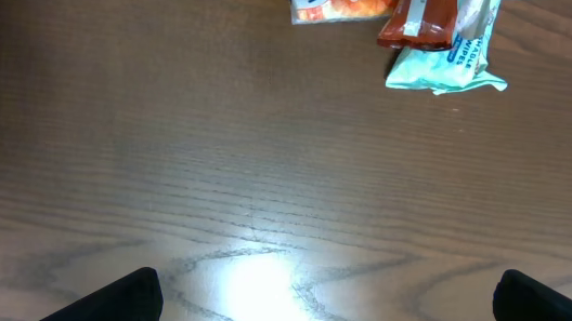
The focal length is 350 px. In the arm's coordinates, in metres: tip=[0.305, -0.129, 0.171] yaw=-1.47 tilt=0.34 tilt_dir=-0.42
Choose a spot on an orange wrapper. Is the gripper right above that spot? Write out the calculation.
Orange wrapper: pixel (420, 25)
Spot straight below the gripper: (284, 171)
Gap right in the picture ≈ 0.083 m
Gap up in the picture ≈ 0.100 m
Picture right, in the arm's axes = (cos(yaw), sin(yaw)) = (cos(-1.47), sin(-1.47)) = (0.101, -0.995)
Picture up, in the arm's axes = (-sin(yaw), cos(yaw)) = (0.995, 0.101)
Move = gap right · picture right + gap up · picture up = 0.083 · (0.101, -0.995) + 0.100 · (0.995, 0.101) = (0.108, -0.072) m
Goal = tip + move = (0.305, -0.129) + (0.108, -0.072) = (0.413, -0.201) m
Distance to move = √(0.108² + (-0.072)²) = 0.130 m
Lined up (within 0.02 m)? 0.130 ≥ 0.02, so no
